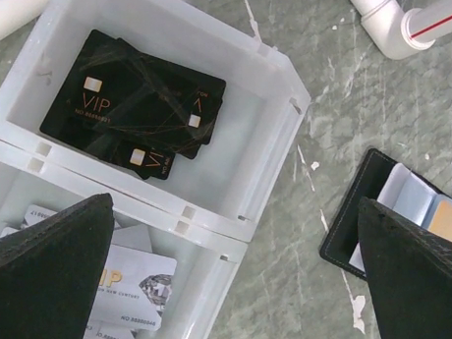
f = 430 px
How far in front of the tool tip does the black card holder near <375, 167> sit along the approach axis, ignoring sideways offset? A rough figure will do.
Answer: Approximately 0.14 m.
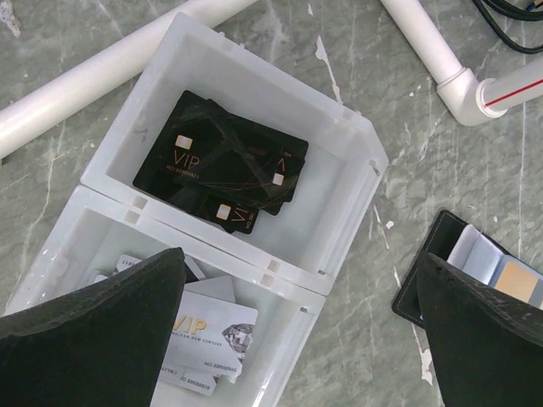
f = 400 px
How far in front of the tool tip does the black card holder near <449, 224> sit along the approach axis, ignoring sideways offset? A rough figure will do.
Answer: Approximately 0.14 m.
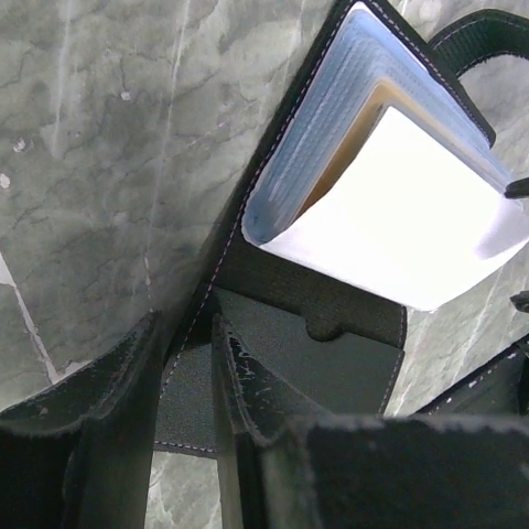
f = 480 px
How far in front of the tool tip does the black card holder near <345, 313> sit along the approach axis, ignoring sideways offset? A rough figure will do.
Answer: Approximately 0.02 m.
